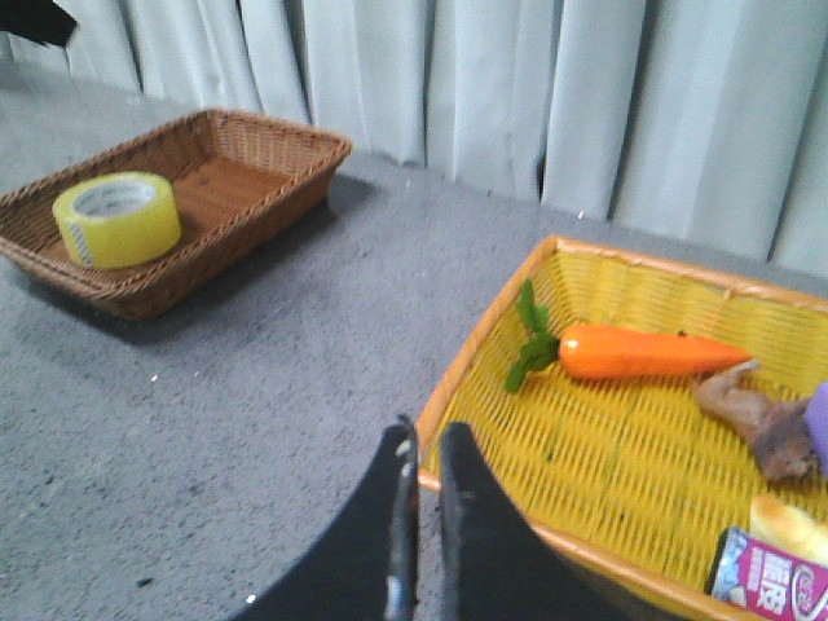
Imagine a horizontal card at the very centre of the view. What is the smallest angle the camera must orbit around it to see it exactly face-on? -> 51°
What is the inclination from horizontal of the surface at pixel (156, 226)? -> 85°
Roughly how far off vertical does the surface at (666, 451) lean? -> 89°
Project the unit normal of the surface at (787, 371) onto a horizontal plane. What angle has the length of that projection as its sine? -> 60°
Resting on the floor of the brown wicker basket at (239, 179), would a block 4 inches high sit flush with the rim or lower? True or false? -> False
